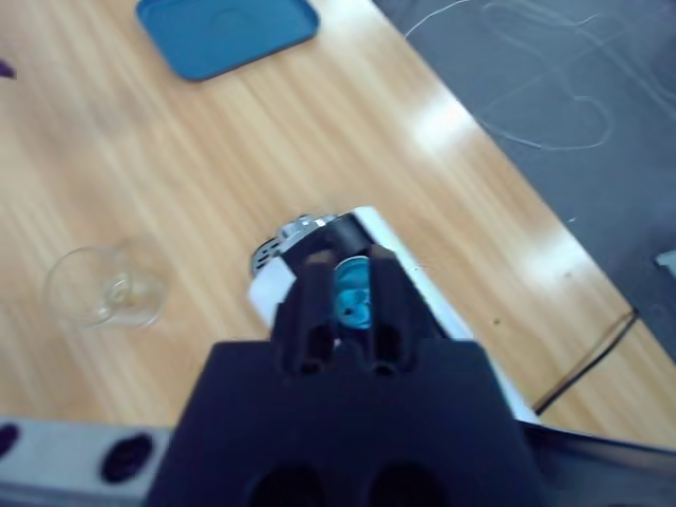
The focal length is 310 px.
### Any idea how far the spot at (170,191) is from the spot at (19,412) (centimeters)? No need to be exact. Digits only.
28

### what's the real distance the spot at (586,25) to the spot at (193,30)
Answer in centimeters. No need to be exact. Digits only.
239

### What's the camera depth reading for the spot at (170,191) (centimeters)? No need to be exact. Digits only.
39

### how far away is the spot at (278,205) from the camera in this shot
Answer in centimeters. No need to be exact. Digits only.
41

